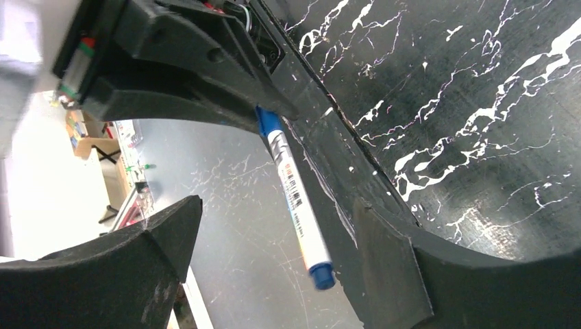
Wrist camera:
- L/R of the marker at (313,247) w.r.t. gripper: right
